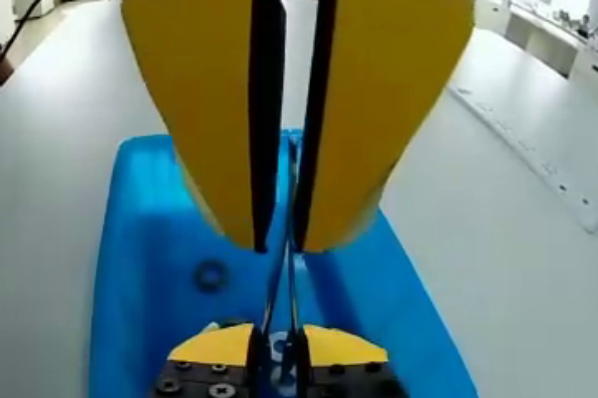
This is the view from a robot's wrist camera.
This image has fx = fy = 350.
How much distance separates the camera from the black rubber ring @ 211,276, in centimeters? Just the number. 17.4
